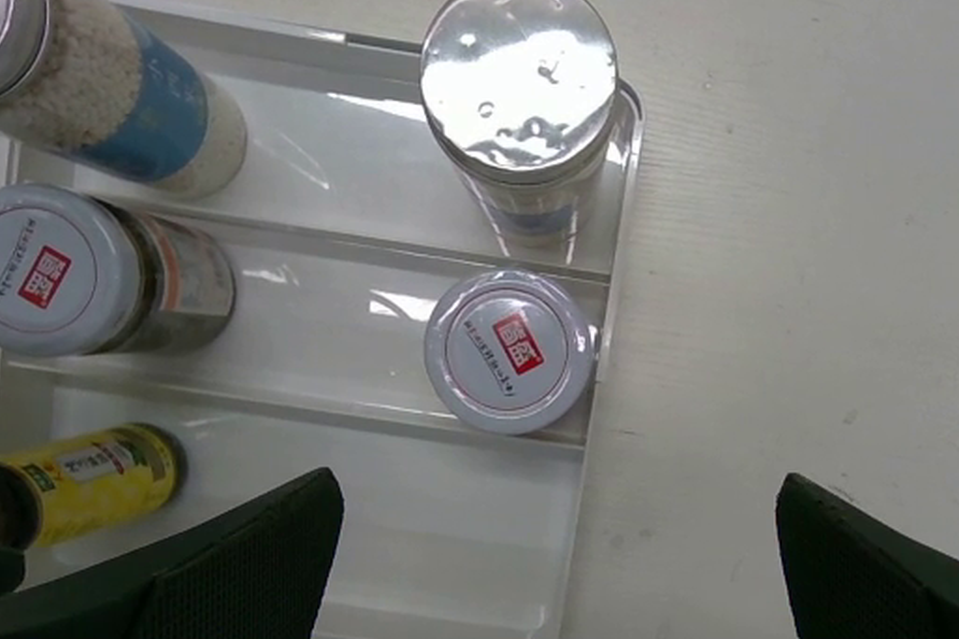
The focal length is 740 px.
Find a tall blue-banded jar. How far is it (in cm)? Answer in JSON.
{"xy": [86, 85], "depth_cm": 23.3}
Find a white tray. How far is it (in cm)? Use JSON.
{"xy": [348, 221], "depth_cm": 35.3}
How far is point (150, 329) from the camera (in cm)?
29.1
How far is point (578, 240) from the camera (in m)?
0.356
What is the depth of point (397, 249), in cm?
35.4
